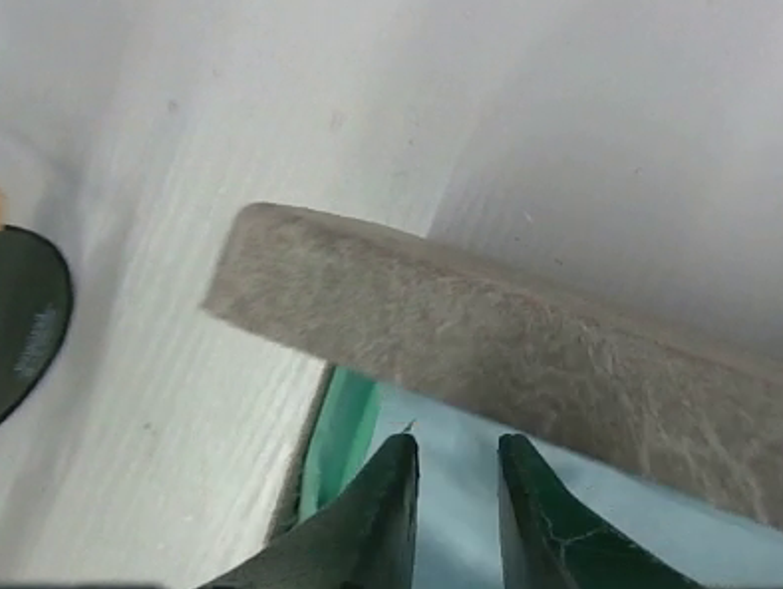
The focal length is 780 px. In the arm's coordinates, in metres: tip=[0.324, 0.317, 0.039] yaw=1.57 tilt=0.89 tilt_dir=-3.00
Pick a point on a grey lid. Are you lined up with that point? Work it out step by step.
Grey lid: pixel (626, 408)
Where the gripper would land if lowered vertically: (475, 435)
Gap right in the picture ≈ 0.030 m
Gap up in the picture ≈ 0.012 m
Picture right, in the arm's axes = (cos(yaw), sin(yaw)) = (cos(1.57), sin(1.57)) = (0.001, 1.000)
Picture up, in the arm's axes = (-sin(yaw), cos(yaw)) = (-1.000, 0.001)
Move = gap right × picture right + gap up × picture up = 0.030 × (0.001, 1.000) + 0.012 × (-1.000, 0.001) = (-0.012, 0.030) m
Target = tip + move = (0.324, 0.317) + (-0.012, 0.030) = (0.312, 0.347) m
Distance to move = √((-0.012)² + 0.030²) = 0.032 m
Lined up (within 0.02 m)? 0.032 ≥ 0.02, so no
